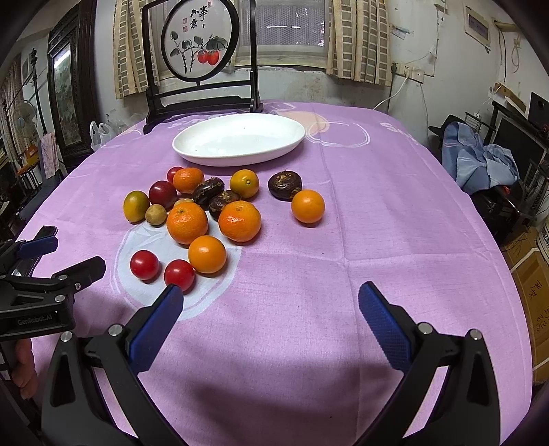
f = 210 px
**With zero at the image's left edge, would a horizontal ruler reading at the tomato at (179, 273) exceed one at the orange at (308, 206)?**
no

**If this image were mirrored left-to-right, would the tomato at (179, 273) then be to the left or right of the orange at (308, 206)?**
right

